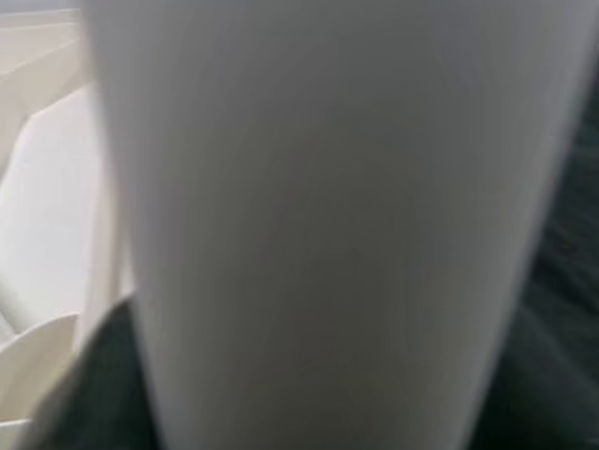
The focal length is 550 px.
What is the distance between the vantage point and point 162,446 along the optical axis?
60mm

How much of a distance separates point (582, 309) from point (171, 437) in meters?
0.206

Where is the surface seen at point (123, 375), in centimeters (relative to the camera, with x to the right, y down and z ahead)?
(-2.0, 1.7, 5.9)

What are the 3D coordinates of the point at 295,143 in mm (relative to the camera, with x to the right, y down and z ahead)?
(-1, -8, 51)

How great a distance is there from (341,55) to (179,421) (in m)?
0.041

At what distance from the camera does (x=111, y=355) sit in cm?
6.1

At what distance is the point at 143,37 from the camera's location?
0.051 metres

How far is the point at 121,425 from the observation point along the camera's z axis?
0.179ft

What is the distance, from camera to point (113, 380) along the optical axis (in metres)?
0.058

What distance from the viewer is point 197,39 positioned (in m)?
0.049

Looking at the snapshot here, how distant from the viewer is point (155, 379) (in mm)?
59

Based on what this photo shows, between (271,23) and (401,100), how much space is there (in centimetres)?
1.4

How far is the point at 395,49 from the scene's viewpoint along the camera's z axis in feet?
0.160

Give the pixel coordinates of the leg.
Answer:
(333, 231)
